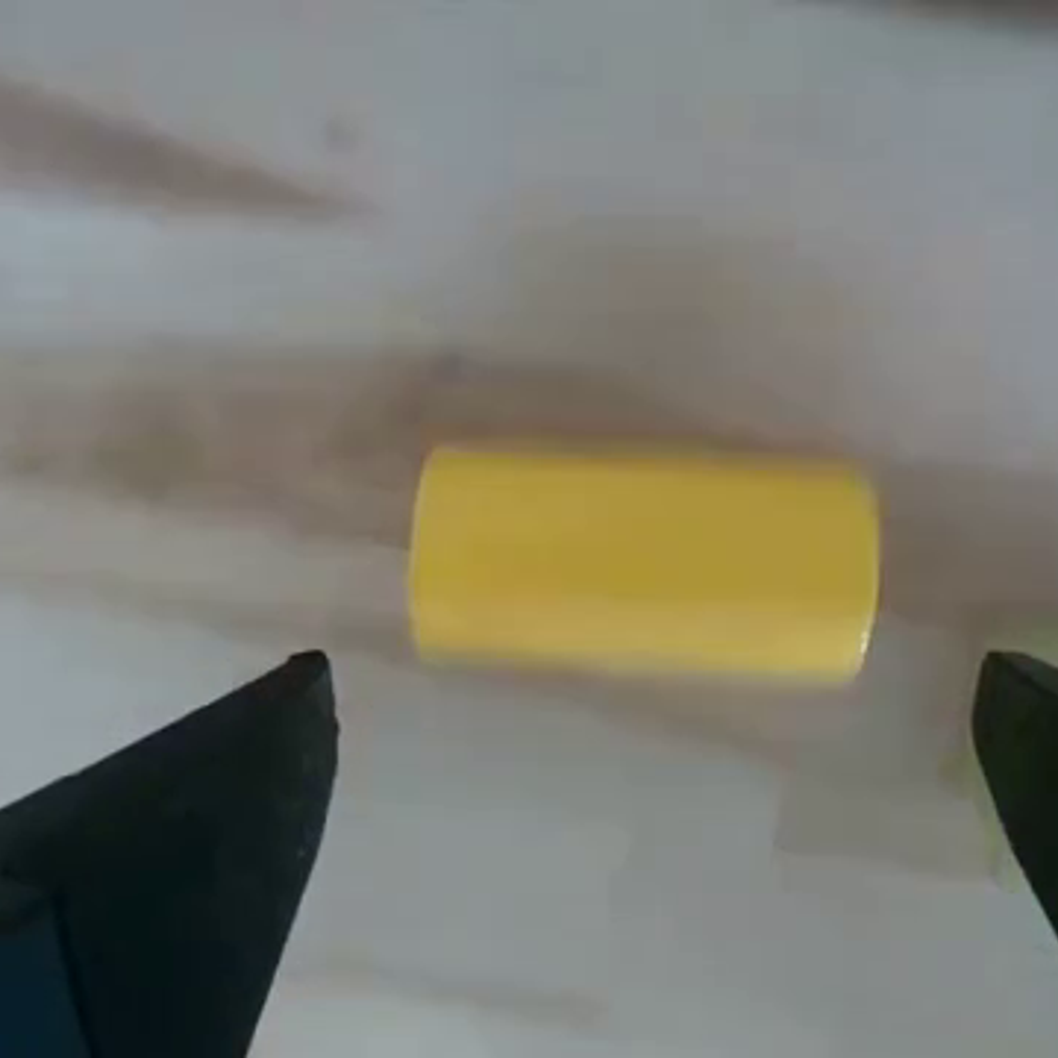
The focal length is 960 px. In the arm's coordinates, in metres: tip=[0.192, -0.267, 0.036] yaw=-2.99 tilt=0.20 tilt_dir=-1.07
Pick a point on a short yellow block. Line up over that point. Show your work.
Short yellow block: at (645, 559)
Going straight down, the gripper lands at: (658, 655)
Error right in the picture ≈ -0.002 m
Error up in the picture ≈ 0.013 m
Picture right, in the arm's axes = (cos(yaw), sin(yaw)) = (cos(-2.99), sin(-2.99)) = (-0.989, -0.151)
Picture up, in the arm's axes = (-sin(yaw), cos(yaw)) = (0.151, -0.989)
Move = error right × picture right + error up × picture up = -0.002 × (-0.989, -0.151) + 0.013 × (0.151, -0.989) = (0.004, -0.013) m
New position = tip + move = (0.192, -0.267) + (0.004, -0.013) = (0.196, -0.280) m
Distance to move = √(0.004² + (-0.013)²) = 0.014 m
Lined up before moving (within 0.02 m)? 0.014 < 0.02, so yes
